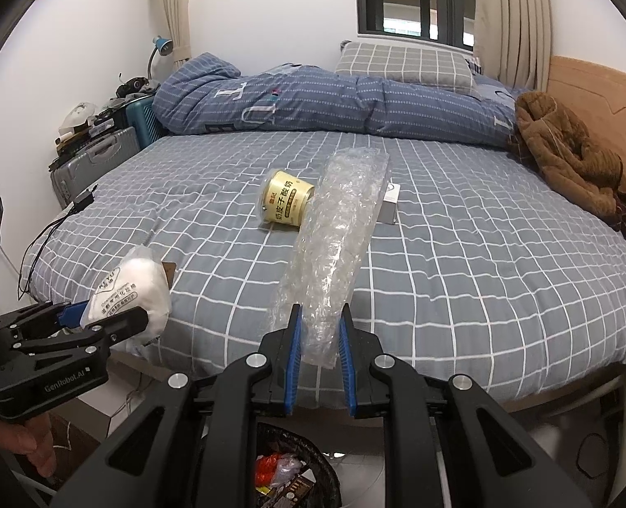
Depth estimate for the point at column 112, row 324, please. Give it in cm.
12.3 cm

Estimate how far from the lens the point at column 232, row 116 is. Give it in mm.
886 mm

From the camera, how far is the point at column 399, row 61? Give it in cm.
81.6 cm

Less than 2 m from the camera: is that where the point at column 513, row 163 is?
Yes

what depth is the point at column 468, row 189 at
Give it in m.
0.471 m

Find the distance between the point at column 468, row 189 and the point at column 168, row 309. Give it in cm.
57.2 cm

